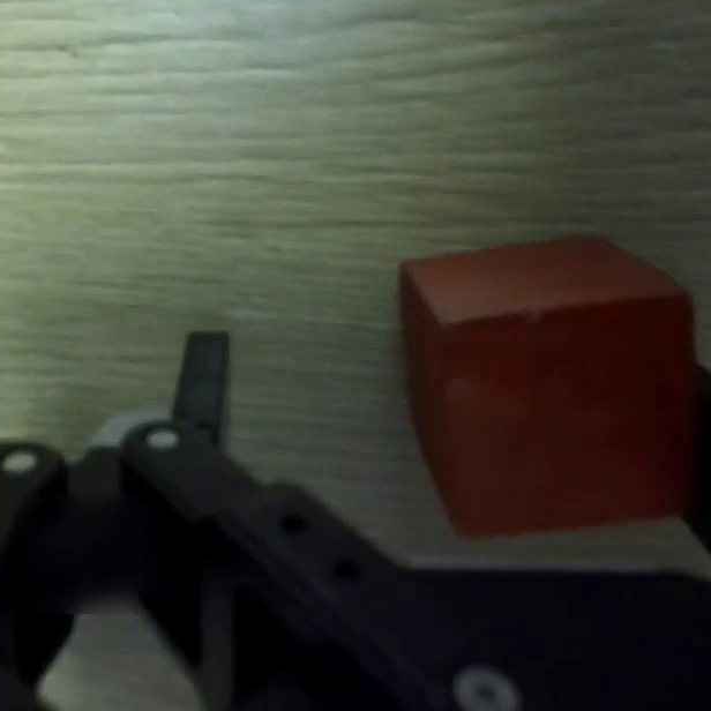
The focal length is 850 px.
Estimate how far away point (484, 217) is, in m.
0.17
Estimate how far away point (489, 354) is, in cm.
13.6
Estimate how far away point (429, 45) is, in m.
0.16
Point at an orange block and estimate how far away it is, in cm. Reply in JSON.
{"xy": [554, 412], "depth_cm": 13.8}
